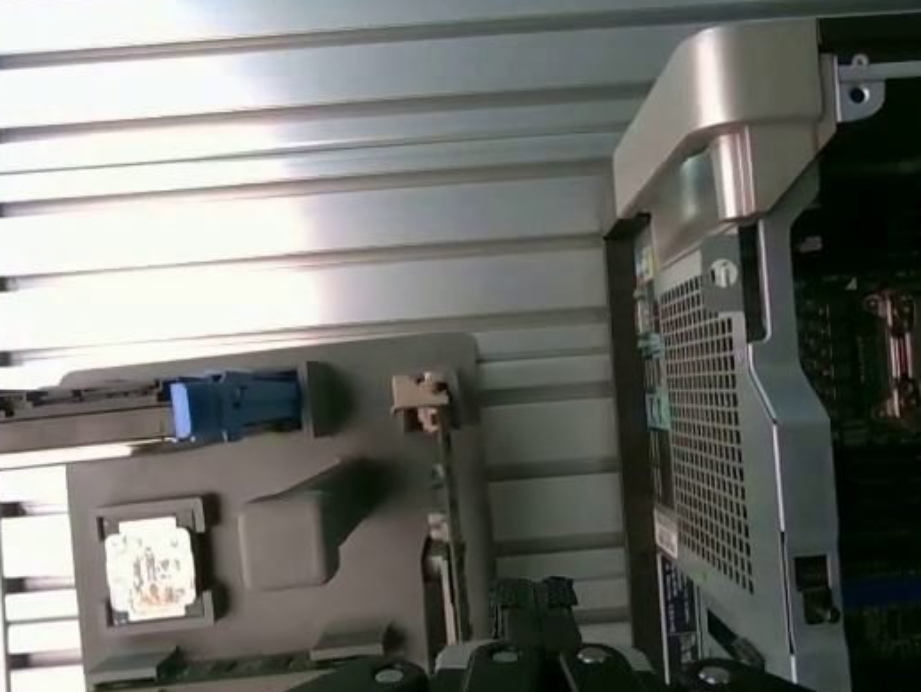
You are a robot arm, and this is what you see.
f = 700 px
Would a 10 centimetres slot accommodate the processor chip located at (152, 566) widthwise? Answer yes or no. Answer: yes
